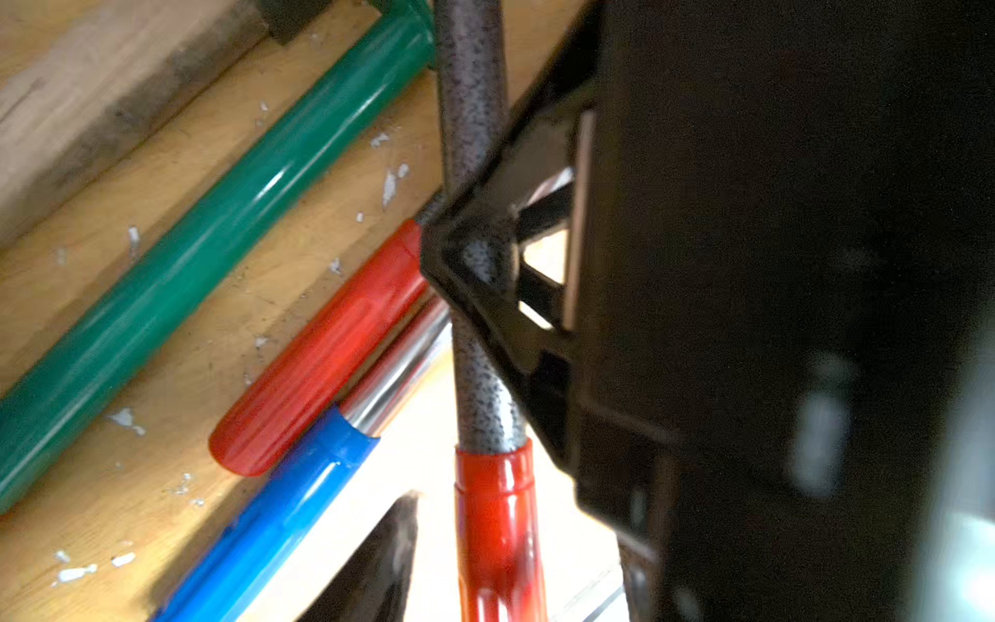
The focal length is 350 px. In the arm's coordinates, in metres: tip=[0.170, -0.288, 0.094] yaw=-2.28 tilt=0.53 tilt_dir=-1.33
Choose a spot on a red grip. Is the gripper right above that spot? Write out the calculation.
Red grip: pixel (502, 586)
Going straight down, the gripper lands at: (505, 510)
Gap right in the image ≈ -0.002 m
Gap up in the image ≈ -0.016 m
Image right, in the arm's axes = (cos(yaw), sin(yaw)) = (cos(-2.28), sin(-2.28)) = (-0.651, -0.759)
Image up, in the arm's axes = (-sin(yaw), cos(yaw)) = (0.759, -0.651)
Move = gap right · image right + gap up · image up = -0.002 · (-0.651, -0.759) + (-0.016) · (0.759, -0.651) = (-0.011, 0.012) m
Goal = tip + move = (0.170, -0.288) + (-0.011, 0.012) = (0.159, -0.276) m
Length of the move = √((-0.011)² + 0.012²) = 0.016 m
Lined up (within 0.02 m)? 0.016 < 0.02, so yes
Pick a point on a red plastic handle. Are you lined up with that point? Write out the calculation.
Red plastic handle: pixel (274, 411)
Going straight down, the gripper lands at: (505, 510)
Gap right in the image ≈ -0.071 m
Gap up in the image ≈ 0.015 m
Image right, in the arm's axes = (cos(yaw), sin(yaw)) = (cos(-2.28), sin(-2.28)) = (-0.651, -0.759)
Image up, in the arm's axes = (-sin(yaw), cos(yaw)) = (0.759, -0.651)
Move = gap right · image right + gap up · image up = -0.071 · (-0.651, -0.759) + 0.015 · (0.759, -0.651) = (0.058, 0.044) m
Goal = tip + move = (0.170, -0.288) + (0.058, 0.044) = (0.228, -0.244) m
Length of the move = √(0.058² + 0.044²) = 0.073 m
Lined up (within 0.02 m)? 0.073 ≥ 0.02, so no
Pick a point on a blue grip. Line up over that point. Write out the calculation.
Blue grip: pixel (260, 538)
Going straight down, the gripper lands at: (505, 510)
Gap right in the image ≈ -0.077 m
Gap up in the image ≈ -0.032 m
Image right, in the arm's axes = (cos(yaw), sin(yaw)) = (cos(-2.28), sin(-2.28)) = (-0.651, -0.759)
Image up, in the arm's axes = (-sin(yaw), cos(yaw)) = (0.759, -0.651)
Move = gap right · image right + gap up · image up = -0.077 · (-0.651, -0.759) + (-0.032) · (0.759, -0.651) = (0.026, 0.079) m
Goal = tip + move = (0.170, -0.288) + (0.026, 0.079) = (0.196, -0.209) m
Length of the move = √(0.026² + 0.079²) = 0.083 m
Lined up to begin with (within 0.02 m)? 0.083 ≥ 0.02, so no
